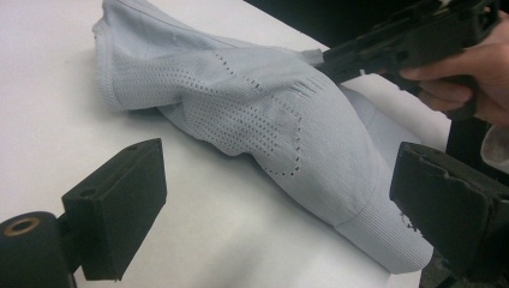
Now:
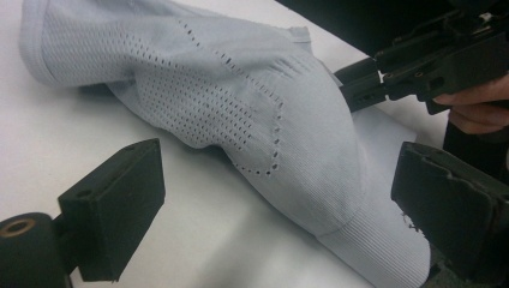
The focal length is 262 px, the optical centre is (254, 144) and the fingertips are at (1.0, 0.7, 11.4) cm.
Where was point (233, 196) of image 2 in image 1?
[262, 193]
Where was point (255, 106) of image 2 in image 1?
[279, 120]
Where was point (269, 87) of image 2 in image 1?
[290, 104]
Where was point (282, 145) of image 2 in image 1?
[302, 151]
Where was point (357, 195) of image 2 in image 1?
[366, 190]
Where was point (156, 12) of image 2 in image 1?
[195, 45]
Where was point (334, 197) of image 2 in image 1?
[346, 192]
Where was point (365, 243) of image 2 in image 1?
[375, 230]
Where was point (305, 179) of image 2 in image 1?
[322, 178]
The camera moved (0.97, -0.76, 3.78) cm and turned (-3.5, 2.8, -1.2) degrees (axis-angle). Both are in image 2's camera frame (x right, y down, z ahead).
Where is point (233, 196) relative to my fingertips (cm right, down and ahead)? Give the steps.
In image 1: (262, 193)
Lens distortion: small
Without the rotation = (262, 193) rotated by (3.5, -2.8, 1.2) degrees = (248, 177)
Shift in y = 177 - 196 = -19 px
Pixels from centre = 177 - 144 = 33 px
Depth = (focal length * move down - pixels from centre * move ahead) / shift = (262 * (-0.76) - 33 * 3.78) / (-19) = (-199.12 - 124.74) / (-19) = -323.86 / (-19) = 17.0 cm
Right of the camera = (x - centre x) * depth / focal length = (233 - 254) * 17.0 / 262 = -1.4 cm
Down from the camera = (y - centre y) * depth / focal length = (196 - 144) * 17.0 / 262 = 3.4 cm
From the fingertips = (right, down, depth) - fingertips = (-1.4, 3.4, 17.0) - (1.0, 0.7, 11.4) = (-2.4, 2.7, 5.6) cm
Between the fingers? no
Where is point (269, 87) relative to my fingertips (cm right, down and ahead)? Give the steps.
In image 1: (290, 104)
Lens distortion: small
Without the rotation = (290, 104) rotated by (3.5, -2.8, 1.2) degrees = (278, 88)
Shift in x = 278 - 269 = 9 px, too small to triangulate
Estimated depth: about 15.0 cm
Right of the camera = (x - centre x) * depth / focal length = (269 - 254) * 15.0 / 262 = 0.9 cm
Down from the camera = (y - centre y) * depth / focal length = (87 - 144) * 15.0 / 262 = -3.3 cm
From the fingertips = (right, down, depth) - fingertips = (0.9, -3.3, 15.0) - (1.0, 0.7, 11.4) = (-0.1, -4.0, 3.6) cm
Between the fingers? no
